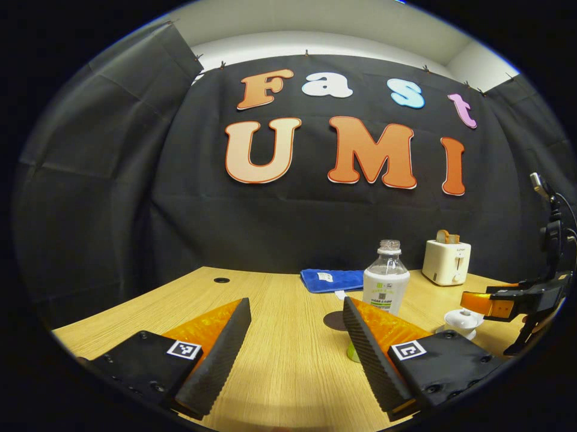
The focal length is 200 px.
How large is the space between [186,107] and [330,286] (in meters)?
1.06

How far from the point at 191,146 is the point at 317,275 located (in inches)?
30.24

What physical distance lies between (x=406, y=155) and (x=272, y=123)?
549mm

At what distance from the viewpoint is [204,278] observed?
1.922 feet

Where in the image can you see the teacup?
(463, 321)

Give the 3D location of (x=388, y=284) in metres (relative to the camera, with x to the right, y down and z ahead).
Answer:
(0.132, 0.102, 0.215)

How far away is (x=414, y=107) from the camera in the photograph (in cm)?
61.4

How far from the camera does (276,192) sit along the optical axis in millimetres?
683

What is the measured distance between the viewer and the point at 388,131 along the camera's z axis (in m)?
0.63

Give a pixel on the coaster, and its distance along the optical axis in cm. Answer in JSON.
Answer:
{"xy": [334, 321], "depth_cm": 36.3}

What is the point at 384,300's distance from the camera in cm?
21.8

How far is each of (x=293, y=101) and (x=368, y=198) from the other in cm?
55.5

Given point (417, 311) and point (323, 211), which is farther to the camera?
point (323, 211)

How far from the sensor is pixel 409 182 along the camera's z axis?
62.3cm

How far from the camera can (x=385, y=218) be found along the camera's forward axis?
2.150 feet

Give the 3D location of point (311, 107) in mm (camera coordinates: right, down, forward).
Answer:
(91, -514, 674)

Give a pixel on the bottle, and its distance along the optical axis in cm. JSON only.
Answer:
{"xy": [386, 279], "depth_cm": 21.8}

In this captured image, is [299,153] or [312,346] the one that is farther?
[299,153]

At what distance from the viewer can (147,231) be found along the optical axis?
644 millimetres
